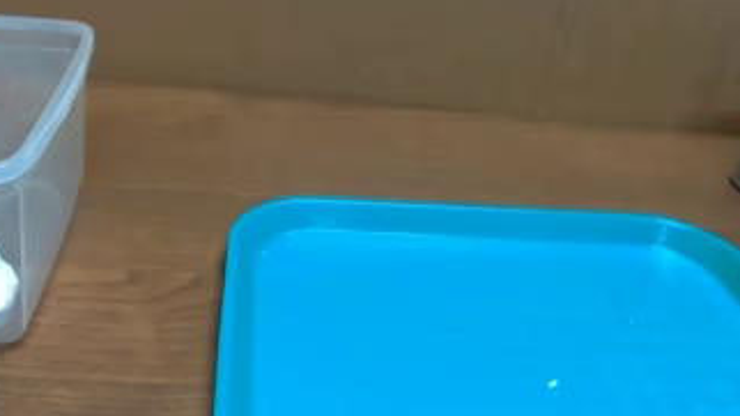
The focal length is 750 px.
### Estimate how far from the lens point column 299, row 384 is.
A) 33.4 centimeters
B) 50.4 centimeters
A

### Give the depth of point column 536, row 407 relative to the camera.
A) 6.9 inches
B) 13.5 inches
B

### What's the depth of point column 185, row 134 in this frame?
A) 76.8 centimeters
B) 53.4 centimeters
B

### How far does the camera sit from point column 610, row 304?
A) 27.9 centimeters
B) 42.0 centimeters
B

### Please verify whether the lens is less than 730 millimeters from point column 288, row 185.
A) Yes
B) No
A

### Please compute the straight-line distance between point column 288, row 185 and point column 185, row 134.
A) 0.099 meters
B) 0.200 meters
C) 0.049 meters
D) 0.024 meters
A

